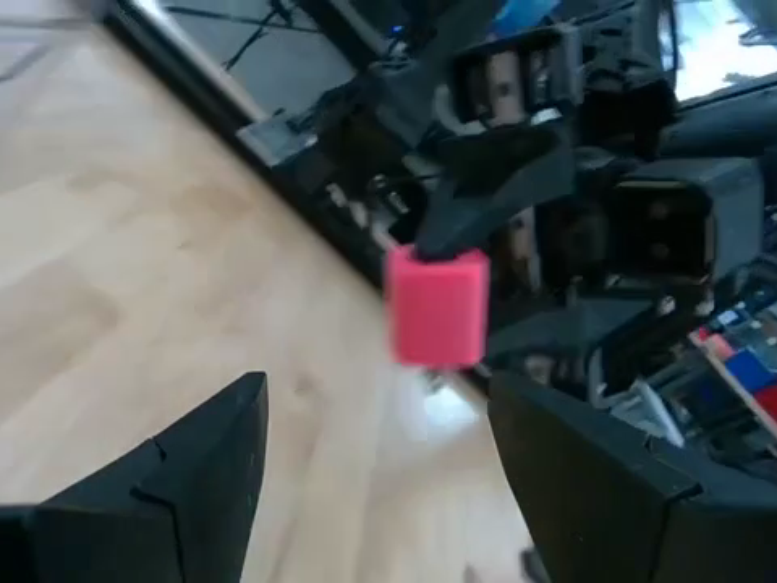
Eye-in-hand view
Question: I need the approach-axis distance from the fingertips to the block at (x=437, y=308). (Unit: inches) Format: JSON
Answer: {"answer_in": 3.1}

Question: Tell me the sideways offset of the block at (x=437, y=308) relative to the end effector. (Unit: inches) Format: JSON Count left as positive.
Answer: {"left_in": -1.1}

